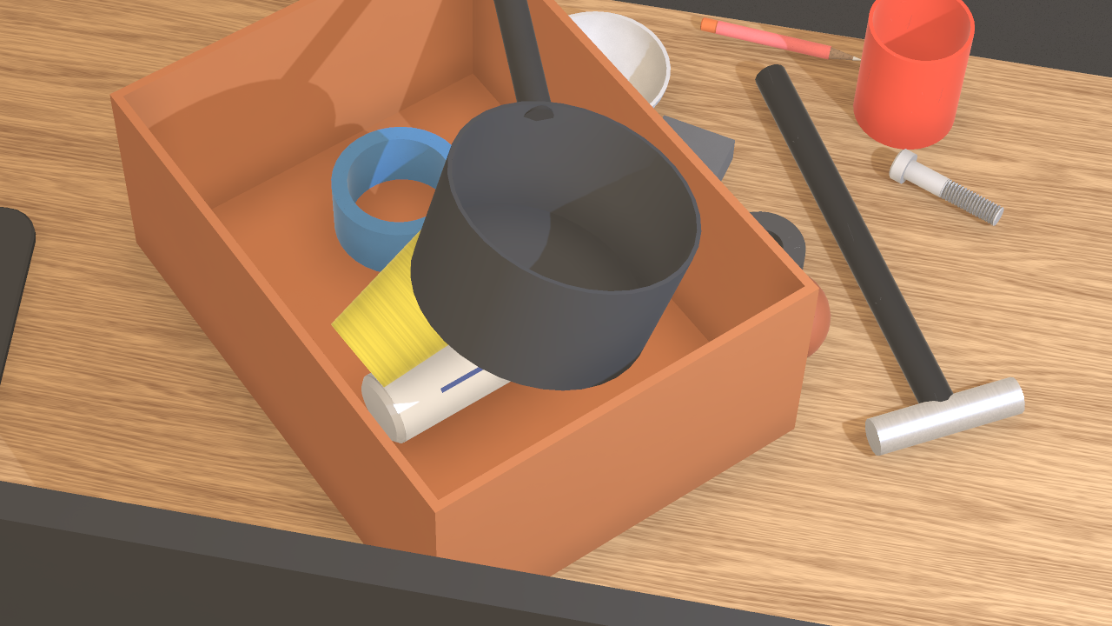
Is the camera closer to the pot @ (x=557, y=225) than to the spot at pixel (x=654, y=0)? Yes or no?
Yes.
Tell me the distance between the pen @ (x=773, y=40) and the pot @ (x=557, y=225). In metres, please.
The vector from the pen @ (x=773, y=40) to the pot @ (x=557, y=225) has a length of 0.35 m.
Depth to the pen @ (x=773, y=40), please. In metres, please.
The range from the camera to the pen @ (x=773, y=40) is 2.07 m.
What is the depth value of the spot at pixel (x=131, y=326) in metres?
The range from the camera to the spot at pixel (x=131, y=326) is 1.91 m.
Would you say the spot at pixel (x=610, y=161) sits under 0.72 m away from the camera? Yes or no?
No.
